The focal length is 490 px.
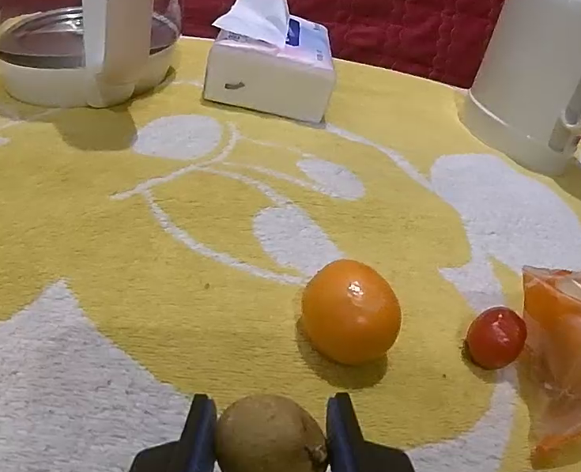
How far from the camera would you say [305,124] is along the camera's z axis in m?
0.355

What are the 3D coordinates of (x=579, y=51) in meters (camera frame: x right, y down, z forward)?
(0.246, -0.163, 0.342)

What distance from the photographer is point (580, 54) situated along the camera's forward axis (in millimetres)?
344

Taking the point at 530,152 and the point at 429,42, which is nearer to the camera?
the point at 530,152

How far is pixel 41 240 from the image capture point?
0.657 feet

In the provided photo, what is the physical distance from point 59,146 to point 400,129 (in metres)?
0.262

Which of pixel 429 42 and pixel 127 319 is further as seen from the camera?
pixel 429 42

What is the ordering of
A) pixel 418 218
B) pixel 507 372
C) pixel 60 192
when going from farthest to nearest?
pixel 418 218 > pixel 60 192 > pixel 507 372

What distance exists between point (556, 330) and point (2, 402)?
0.215m

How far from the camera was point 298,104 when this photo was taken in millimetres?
351

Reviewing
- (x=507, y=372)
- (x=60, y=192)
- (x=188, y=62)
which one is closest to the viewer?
(x=507, y=372)

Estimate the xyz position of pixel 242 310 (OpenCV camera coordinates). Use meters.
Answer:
(-0.020, 0.031, 0.200)

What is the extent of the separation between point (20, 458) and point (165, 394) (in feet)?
0.185

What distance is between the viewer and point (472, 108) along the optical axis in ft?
1.445

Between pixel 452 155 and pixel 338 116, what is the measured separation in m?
0.097

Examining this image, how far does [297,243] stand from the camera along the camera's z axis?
23.9 centimetres

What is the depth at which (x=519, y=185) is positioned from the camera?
362 mm

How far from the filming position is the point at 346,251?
0.243 metres

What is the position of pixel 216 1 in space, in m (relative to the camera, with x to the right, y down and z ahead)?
(-0.123, -0.412, 0.776)

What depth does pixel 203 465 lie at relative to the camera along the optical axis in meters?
0.096

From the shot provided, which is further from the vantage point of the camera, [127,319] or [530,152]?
[530,152]

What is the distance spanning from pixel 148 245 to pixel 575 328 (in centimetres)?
19.0

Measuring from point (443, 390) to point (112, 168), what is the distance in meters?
0.202
